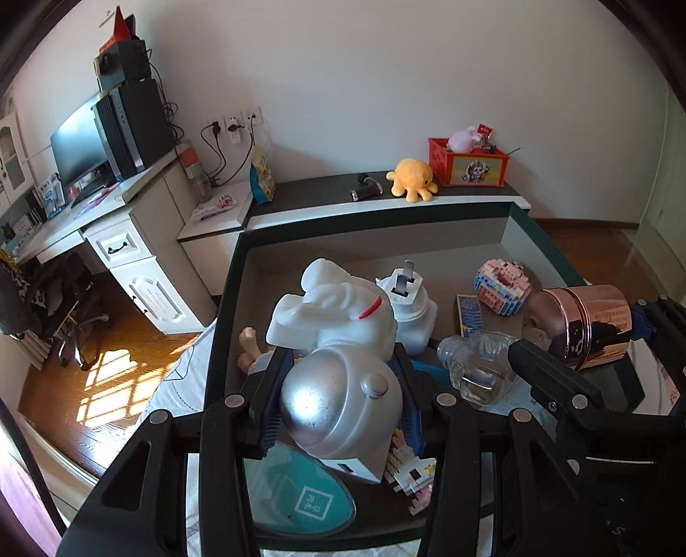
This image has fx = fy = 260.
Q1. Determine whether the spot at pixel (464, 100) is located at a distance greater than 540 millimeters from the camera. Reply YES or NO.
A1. YES.

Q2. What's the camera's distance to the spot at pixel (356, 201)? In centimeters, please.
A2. About 94.7 centimeters.

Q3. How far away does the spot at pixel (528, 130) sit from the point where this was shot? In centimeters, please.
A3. About 96.3 centimeters.

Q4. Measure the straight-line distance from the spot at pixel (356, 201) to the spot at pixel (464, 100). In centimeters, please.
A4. About 74.9 centimeters.

